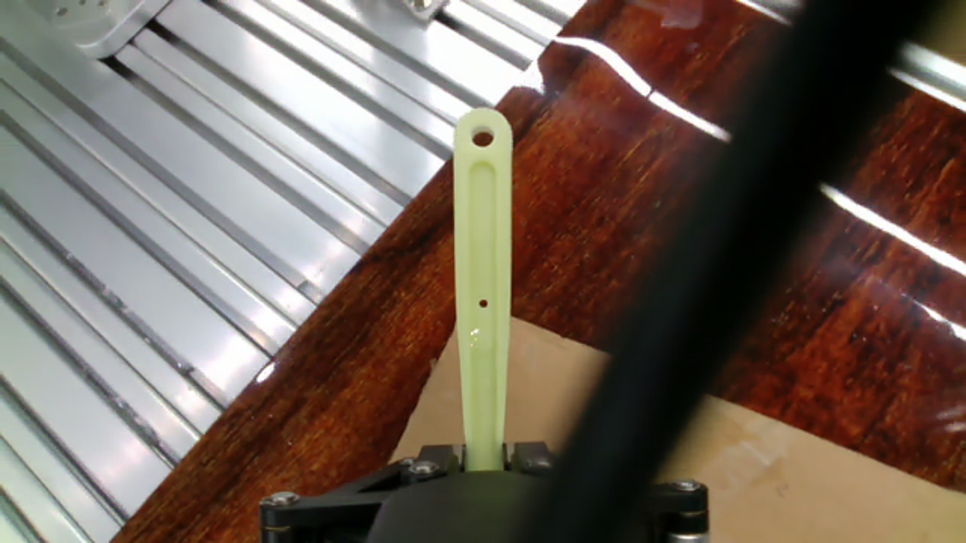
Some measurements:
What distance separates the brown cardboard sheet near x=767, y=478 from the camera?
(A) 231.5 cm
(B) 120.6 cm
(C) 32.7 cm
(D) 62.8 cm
(C)
